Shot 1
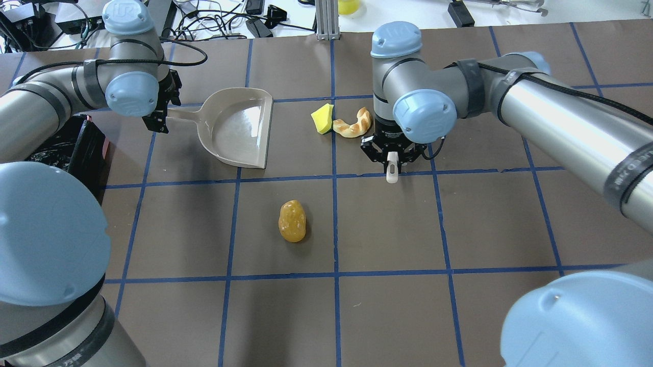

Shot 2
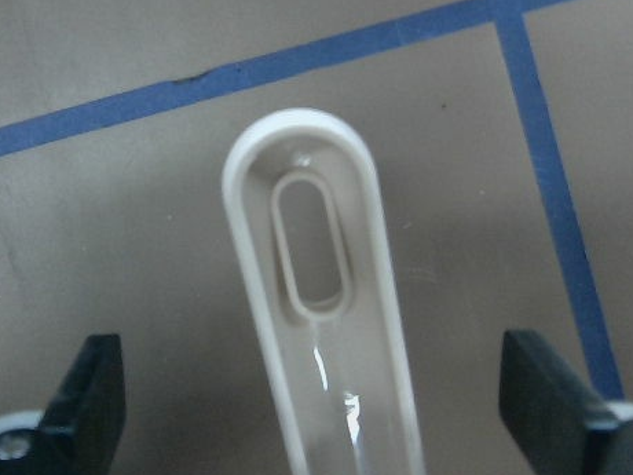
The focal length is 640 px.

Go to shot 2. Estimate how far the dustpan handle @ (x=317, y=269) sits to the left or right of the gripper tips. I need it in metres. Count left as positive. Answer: -0.005
